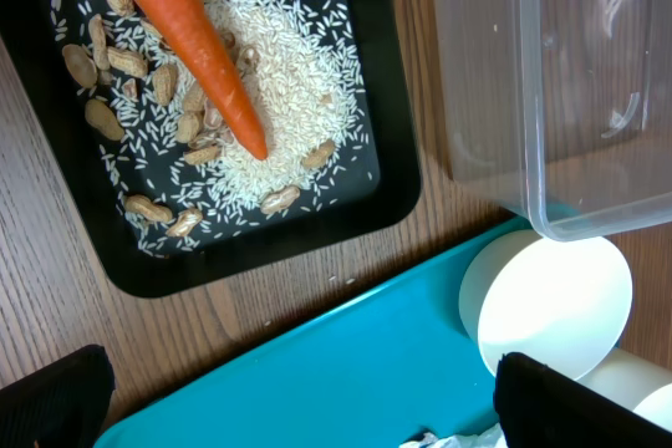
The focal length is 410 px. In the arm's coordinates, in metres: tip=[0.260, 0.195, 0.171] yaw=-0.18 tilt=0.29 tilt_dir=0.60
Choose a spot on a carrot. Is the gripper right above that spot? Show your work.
Carrot: at (181, 26)
Going straight down, the gripper lands at: (248, 209)
Offset right in the picture ≈ -0.033 m
Offset up in the picture ≈ 0.101 m
Picture right, in the arm's axes = (cos(yaw), sin(yaw)) = (cos(-0.18), sin(-0.18)) = (0.984, -0.179)
Picture up, in the arm's axes = (-sin(yaw), cos(yaw)) = (0.179, 0.984)
Move = offset right · picture right + offset up · picture up = -0.033 · (0.984, -0.179) + 0.101 · (0.179, 0.984) = (-0.014, 0.105) m
Target = tip + move = (0.260, 0.195) + (-0.014, 0.105) = (0.246, 0.300) m
Length of the move = √((-0.014)² + 0.105²) = 0.106 m
Lined up (within 0.02 m)? 0.106 ≥ 0.02, so no
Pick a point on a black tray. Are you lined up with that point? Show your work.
Black tray: at (149, 278)
Going straight down, the gripper lands at: (248, 209)
Offset right in the picture ≈ -0.060 m
Offset up in the picture ≈ -0.036 m
Picture right, in the arm's axes = (cos(yaw), sin(yaw)) = (cos(-0.18), sin(-0.18)) = (0.984, -0.179)
Picture up, in the arm's axes = (-sin(yaw), cos(yaw)) = (0.179, 0.984)
Move = offset right · picture right + offset up · picture up = -0.060 · (0.984, -0.179) + (-0.036) · (0.179, 0.984) = (-0.065, -0.025) m
Target = tip + move = (0.260, 0.195) + (-0.065, -0.025) = (0.195, 0.170) m
Length of the move = √((-0.065)² + (-0.025)²) = 0.070 m
Lined up (within 0.02 m)? 0.070 ≥ 0.02, so no
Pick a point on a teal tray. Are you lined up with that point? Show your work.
Teal tray: at (373, 375)
Going straight down, the gripper lands at: (248, 209)
Offset right in the picture ≈ 0.094 m
Offset up in the picture ≈ -0.136 m
Picture right, in the arm's axes = (cos(yaw), sin(yaw)) = (cos(-0.18), sin(-0.18)) = (0.984, -0.179)
Picture up, in the arm's axes = (-sin(yaw), cos(yaw)) = (0.179, 0.984)
Move = offset right · picture right + offset up · picture up = 0.094 · (0.984, -0.179) + (-0.136) · (0.179, 0.984) = (0.068, -0.151) m
Target = tip + move = (0.260, 0.195) + (0.068, -0.151) = (0.328, 0.044) m
Length of the move = √(0.068² + (-0.151)²) = 0.166 m
Lined up (within 0.02 m)? 0.166 ≥ 0.02, so no
